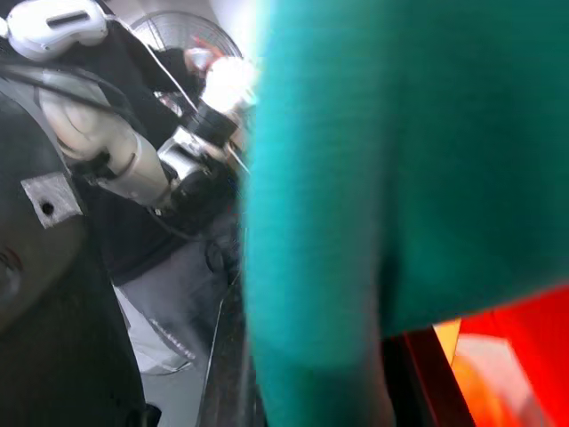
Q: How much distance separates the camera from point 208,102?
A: 383 mm
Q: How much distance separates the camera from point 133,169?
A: 321 mm
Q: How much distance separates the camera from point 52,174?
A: 213 mm
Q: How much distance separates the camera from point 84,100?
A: 270 mm
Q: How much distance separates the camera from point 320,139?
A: 46 mm
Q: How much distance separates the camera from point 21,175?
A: 193 mm
